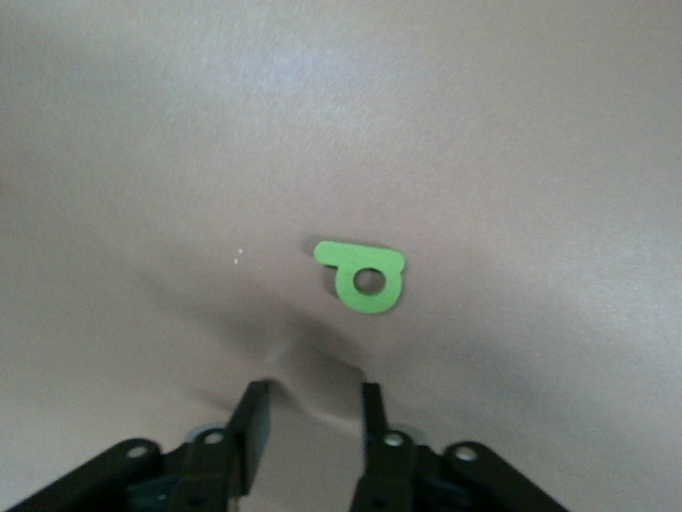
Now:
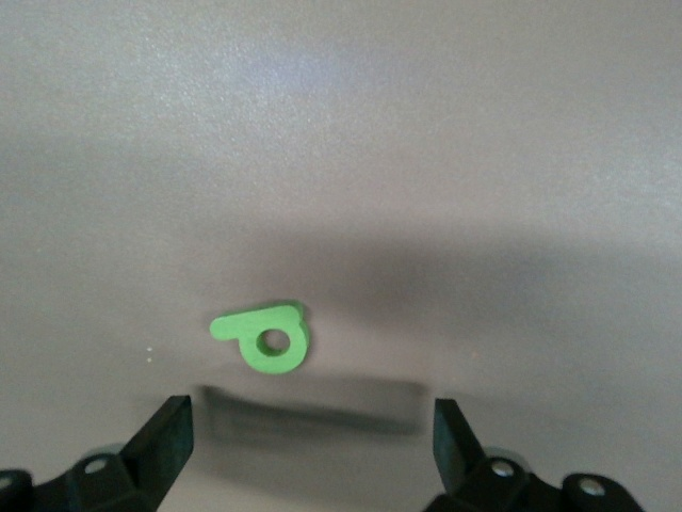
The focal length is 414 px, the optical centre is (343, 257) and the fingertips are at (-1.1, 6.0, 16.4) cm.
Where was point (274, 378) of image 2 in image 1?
[357, 316]
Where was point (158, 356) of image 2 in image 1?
[247, 260]
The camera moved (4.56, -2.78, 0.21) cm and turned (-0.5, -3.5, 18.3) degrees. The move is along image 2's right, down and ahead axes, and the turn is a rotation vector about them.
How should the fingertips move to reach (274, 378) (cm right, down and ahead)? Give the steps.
Same point in image 1: (357, 316)
Lens distortion: small
With the camera's turn undone = (357, 316) rotated by (0.5, 3.5, -18.3) degrees = (399, 301)
Shift in x = 399 - 274 = 125 px
Pixels from centre = 399 - 343 = 56 px
Depth = (focal length * move right - pixels from centre * move ahead) / shift = (414 * 4.56 - 56 * 0.21) / 125 = (1887.84 - 11.76) / 125 = 1876.08 / 125 = 15.0 cm
Right of the camera = (x - centre x) * depth / focal length = (274 - 343) * 15.0 / 414 = -2.5 cm
Down from the camera = (y - centre y) * depth / focal length = (378 - 257) * 15.0 / 414 = 4.4 cm
From the fingertips = (right, down, depth) - fingertips = (-2.5, 4.4, 15.0) - (-1.1, 6.0, 16.4) = (-1.4, -1.6, -1.4) cm
Between the fingers? maybe
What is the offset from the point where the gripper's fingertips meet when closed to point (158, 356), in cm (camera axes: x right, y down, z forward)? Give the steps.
Same point in image 1: (247, 260)
Lens distortion: small
With the camera's turn undone = (247, 260) rotated by (0.5, 3.5, -18.3) degrees = (278, 282)
Shift in x = 278 - 158 = 120 px
Pixels from centre = 278 - 343 = -65 px
Depth = (focal length * move right - pixels from centre * move ahead) / shift = (414 * 4.56 - (-65) * 0.21) / 120 = (1887.84 - (-13.65)) / 120 = 1901.49 / 120 = 15.8 cm
Right of the camera = (x - centre x) * depth / focal length = (158 - 343) * 15.8 / 414 = -7.1 cm
Down from the camera = (y - centre y) * depth / focal length = (356 - 257) * 15.8 / 414 = 3.8 cm
From the fingertips = (right, down, depth) - fingertips = (-7.1, 3.8, 15.8) - (-1.1, 6.0, 16.4) = (-6.0, -2.2, -0.6) cm
Between the fingers? no
